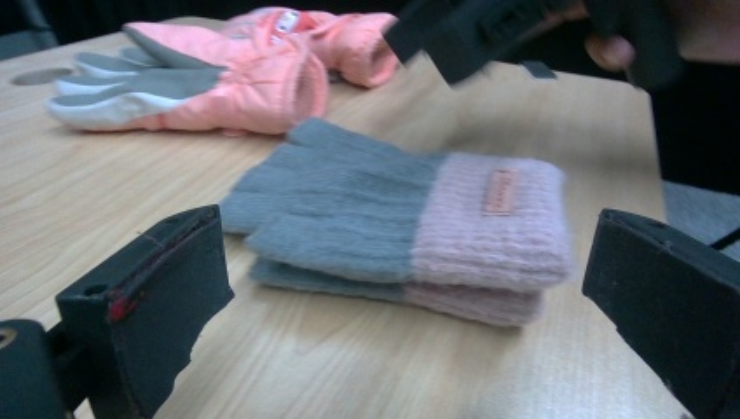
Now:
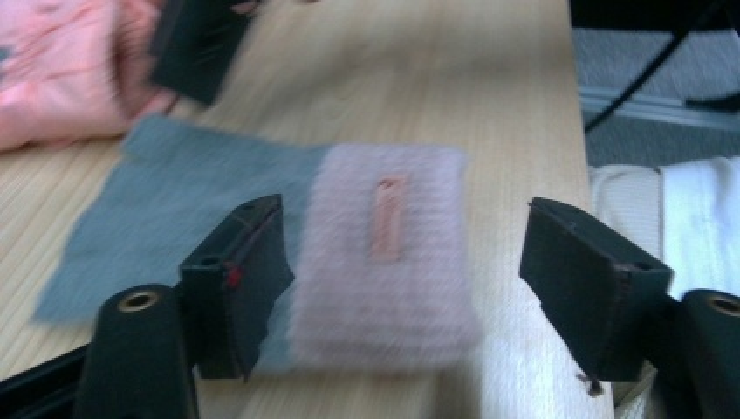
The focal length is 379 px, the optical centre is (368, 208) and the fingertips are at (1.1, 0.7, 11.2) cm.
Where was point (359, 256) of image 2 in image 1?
[475, 211]
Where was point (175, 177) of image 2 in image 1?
[326, 156]
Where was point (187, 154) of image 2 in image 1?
[337, 145]
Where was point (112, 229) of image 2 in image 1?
[273, 179]
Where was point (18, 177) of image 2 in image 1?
[199, 148]
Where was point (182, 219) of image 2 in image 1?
[330, 176]
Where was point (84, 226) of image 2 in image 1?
[251, 175]
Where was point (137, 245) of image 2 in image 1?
[292, 188]
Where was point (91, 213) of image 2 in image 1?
[257, 169]
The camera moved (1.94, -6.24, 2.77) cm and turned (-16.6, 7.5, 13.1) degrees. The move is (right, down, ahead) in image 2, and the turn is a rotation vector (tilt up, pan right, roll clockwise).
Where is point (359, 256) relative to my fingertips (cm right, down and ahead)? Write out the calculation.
In image 1: (475, 211)
Lens distortion: small
Without the rotation = (475, 211) rotated by (16.6, -7.5, -13.1) degrees = (412, 81)
Shift in y = 81 - 256 = -175 px
Pixels from centre = 81 - 208 = -127 px
Depth = (focal length * move down - pixels from centre * move ahead) / shift = (379 * (-6.24) - (-127) * 2.77) / (-175) = (-2364.96 - (-351.79)) / (-175) = -2013.17 / (-175) = 11.5 cm
Right of the camera = (x - centre x) * depth / focal length = (359 - 368) * 11.5 / 379 = -0.3 cm
Down from the camera = (y - centre y) * depth / focal length = (256 - 208) * 11.5 / 379 = 1.5 cm
Offset = (right, down, depth) - fingertips = (-0.3, 1.5, 11.5) - (1.1, 0.7, 11.2) = (-1.4, 0.8, 0.3) cm
Would closing now pinch that exact spot? yes
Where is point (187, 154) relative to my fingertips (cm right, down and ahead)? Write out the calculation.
In image 1: (337, 145)
Lens distortion: small
Without the rotation = (337, 145) rotated by (16.6, -7.5, -13.1) degrees = (252, 37)
Shift in y = 37 - 154 = -117 px
Pixels from centre = 37 - 208 = -171 px
Depth = (focal length * move down - pixels from centre * move ahead) / shift = (379 * (-6.24) - (-171) * 2.77) / (-117) = (-2364.96 - (-473.67)) / (-117) = -1891.29 / (-117) = 16.2 cm
Right of the camera = (x - centre x) * depth / focal length = (187 - 368) * 16.2 / 379 = -7.7 cm
Down from the camera = (y - centre y) * depth / focal length = (154 - 208) * 16.2 / 379 = -2.3 cm
Offset = (right, down, depth) - fingertips = (-7.7, -2.3, 16.2) - (1.1, 0.7, 11.2) = (-8.8, -3.0, 5.0) cm
Would closing now pinch that exact spot? no
